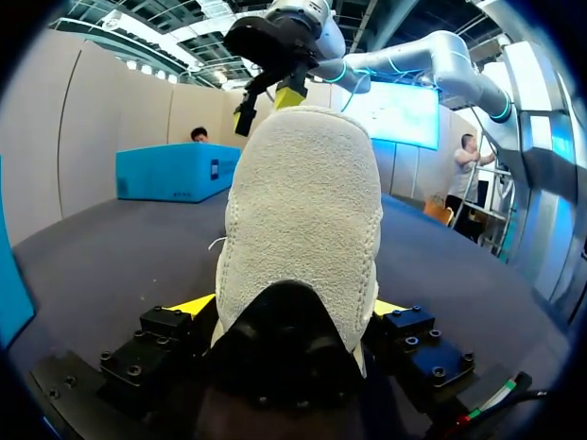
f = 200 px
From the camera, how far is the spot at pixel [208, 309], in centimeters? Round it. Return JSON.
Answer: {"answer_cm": 9}
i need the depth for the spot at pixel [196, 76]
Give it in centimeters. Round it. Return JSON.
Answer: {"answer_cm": 362}
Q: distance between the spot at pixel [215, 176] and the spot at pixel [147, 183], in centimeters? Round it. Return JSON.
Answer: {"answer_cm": 19}
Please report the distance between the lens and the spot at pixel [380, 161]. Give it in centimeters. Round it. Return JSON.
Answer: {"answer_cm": 208}
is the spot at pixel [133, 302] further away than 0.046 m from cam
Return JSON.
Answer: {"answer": true}
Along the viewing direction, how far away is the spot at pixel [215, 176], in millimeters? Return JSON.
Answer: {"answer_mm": 510}
